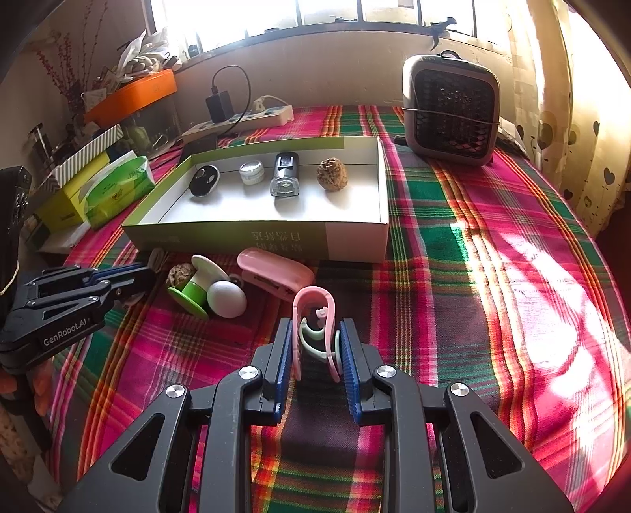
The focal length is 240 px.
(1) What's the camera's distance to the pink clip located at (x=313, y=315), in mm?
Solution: 125
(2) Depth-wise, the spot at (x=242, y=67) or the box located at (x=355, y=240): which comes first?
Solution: box located at (x=355, y=240)
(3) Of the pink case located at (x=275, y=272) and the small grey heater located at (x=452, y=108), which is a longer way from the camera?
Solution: small grey heater
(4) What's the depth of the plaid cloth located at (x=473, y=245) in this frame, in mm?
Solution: 161
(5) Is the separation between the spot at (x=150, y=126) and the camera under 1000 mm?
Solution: Yes
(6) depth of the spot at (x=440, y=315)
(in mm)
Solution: 130
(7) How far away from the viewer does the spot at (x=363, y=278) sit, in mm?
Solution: 156
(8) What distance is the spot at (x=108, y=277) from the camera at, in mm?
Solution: 129
